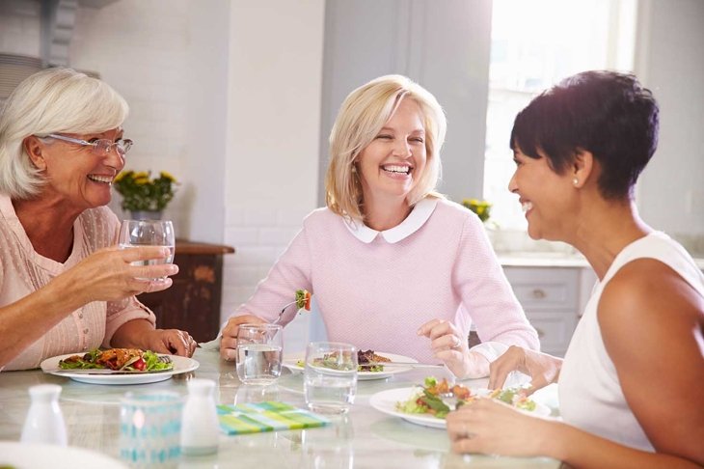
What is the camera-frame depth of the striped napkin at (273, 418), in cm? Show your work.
Edge pixels: (219, 426), (328, 420)
Real size across the view: about 19.6 cm
Size in pixels = sqrt((328 - 219)^2 + (426 - 420)^2) = 109 px
Focal length: about 910 px
Distance = focal length * real size / size in pixels = 910 * 19.6 / 109 = 163.6 cm
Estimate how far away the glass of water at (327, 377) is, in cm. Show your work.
Edge pixels: (330, 342), (330, 412)
Real size across the view: about 13.1 cm
Size in pixels = 412 - 342 = 70 px
Distance = focal length * real size / size in pixels = 910 * 13.1 / 70 = 170.3 cm
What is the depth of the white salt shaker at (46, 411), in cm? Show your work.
Edge pixels: (43, 384), (43, 444)
Real size across the view: about 8.4 cm
Size in pixels = 444 - 384 = 60 px
Distance = focal length * real size / size in pixels = 910 * 8.4 / 60 = 127.4 cm
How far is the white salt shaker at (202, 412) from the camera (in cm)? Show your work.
Edge pixels: (200, 379), (200, 455)
Real size across the view: about 11.7 cm
Size in pixels = 455 - 379 = 76 px
Distance = focal length * real size / size in pixels = 910 * 11.7 / 76 = 140.1 cm
